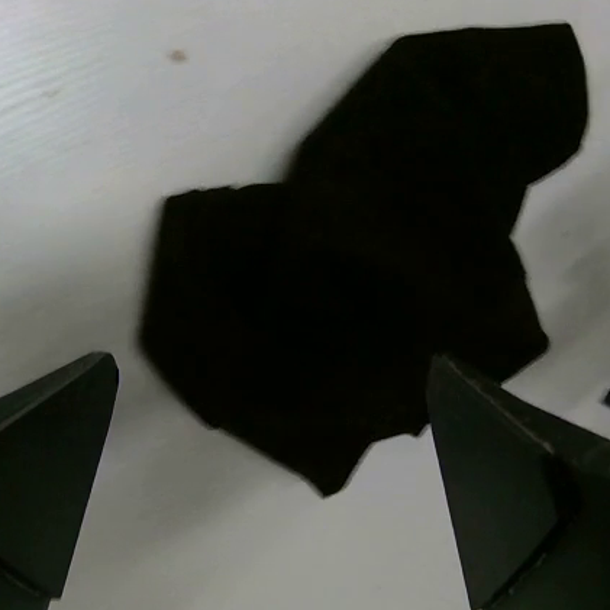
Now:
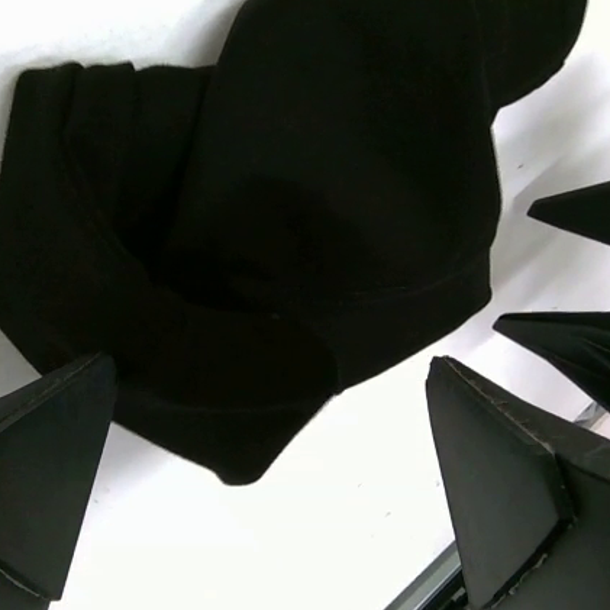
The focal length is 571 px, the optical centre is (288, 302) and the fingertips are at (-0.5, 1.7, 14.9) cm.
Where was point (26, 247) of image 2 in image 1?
[172, 306]
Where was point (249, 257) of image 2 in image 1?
[325, 311]
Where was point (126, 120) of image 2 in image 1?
[231, 220]
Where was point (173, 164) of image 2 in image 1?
[263, 248]
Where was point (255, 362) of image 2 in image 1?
[337, 390]
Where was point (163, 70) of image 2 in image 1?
[252, 187]
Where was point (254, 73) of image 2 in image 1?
[314, 180]
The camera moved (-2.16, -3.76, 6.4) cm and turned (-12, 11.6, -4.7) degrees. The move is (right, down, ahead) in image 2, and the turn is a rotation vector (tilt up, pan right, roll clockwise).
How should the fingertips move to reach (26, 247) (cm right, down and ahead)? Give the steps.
Match in image 1: (172, 306)
Lens distortion: small
Corrected for the turn = (172, 306) rotated by (12, -11.6, 4.7) degrees = (45, 165)
Shift in y = 165 − 247 = -82 px
Pixels from centre = 165 − 302 = -137 px
Depth = (focal length × move down − pixels from centre × move ahead) / shift = (571 × (-3.76) − (-137) × 6.4) / (-82) = (-2146.96 − (-876.8)) / (-82) = -1270.16 / (-82) = 15.5 cm
Right of the camera = (x − centre x) × depth / focal length = (26 − 288) × 15.5 / 571 = -7.1 cm
Down from the camera = (y − centre y) × depth / focal length = (247 − 302) × 15.5 / 571 = -1.5 cm
Offset = (right, down, depth) − fingertips = (-7.1, -1.5, 15.5) − (-0.5, 1.7, 14.9) = (-6.6, -3.2, 0.6) cm
Between the fingers? no
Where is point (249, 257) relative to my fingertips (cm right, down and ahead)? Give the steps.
Match in image 1: (325, 311)
Lens distortion: small
Corrected for the turn = (325, 311) rotated by (12, -11.6, 4.7) degrees = (212, 188)
Shift in y = 188 − 257 = -69 px
Pixels from centre = 188 − 302 = -114 px
Depth = (focal length × move down − pixels from centre × move ahead) / shift = (571 × (-3.76) − (-114) × 6.4) / (-69) = (-2146.96 − (-729.6)) / (-69) = -1417.36 / (-69) = 20.5 cm
Right of the camera = (x − centre x) × depth / focal length = (249 − 288) × 20.5 / 571 = -1.4 cm
Down from the camera = (y − centre y) × depth / focal length = (257 − 302) × 20.5 / 571 = -1.6 cm
Offset = (right, down, depth) − fingertips = (-1.4, -1.6, 20.5) − (-0.5, 1.7, 14.9) = (-0.9, -3.3, 5.6) cm
Between the fingers? no
